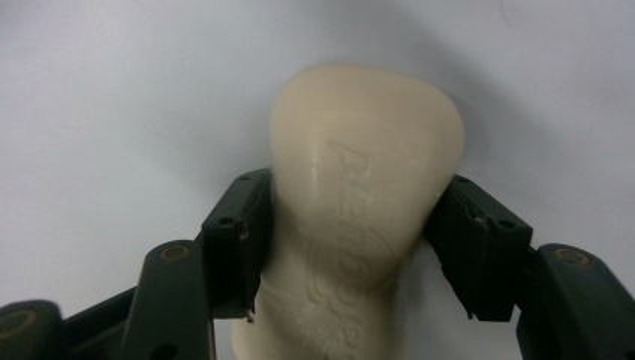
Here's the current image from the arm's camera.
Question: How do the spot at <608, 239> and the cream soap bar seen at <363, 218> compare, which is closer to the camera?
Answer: the cream soap bar seen at <363, 218>

